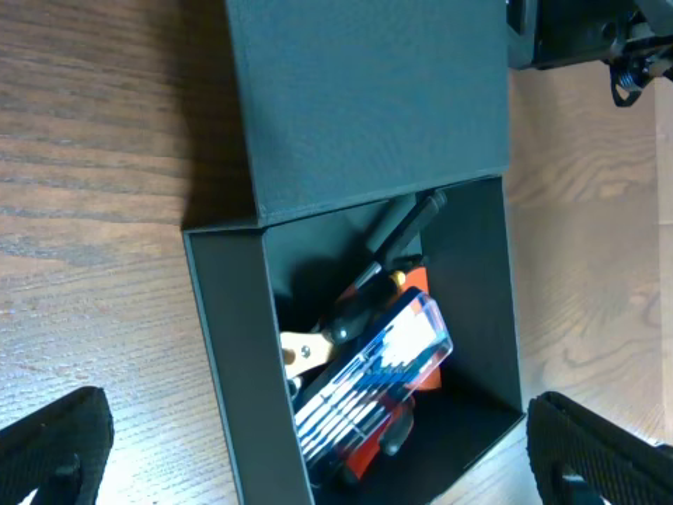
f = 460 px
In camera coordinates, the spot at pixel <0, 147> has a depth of 193 millimetres.
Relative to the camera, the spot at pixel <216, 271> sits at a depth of 234 millimetres.
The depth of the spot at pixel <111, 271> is 224 millimetres.
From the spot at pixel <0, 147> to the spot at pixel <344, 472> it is 253 millimetres.
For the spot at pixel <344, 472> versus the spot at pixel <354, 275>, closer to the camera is the spot at pixel <344, 472>.
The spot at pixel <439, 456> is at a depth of 305 millimetres.
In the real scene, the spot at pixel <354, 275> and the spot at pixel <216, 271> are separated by 120 millimetres, point to point.
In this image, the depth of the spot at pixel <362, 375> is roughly 280 millimetres.
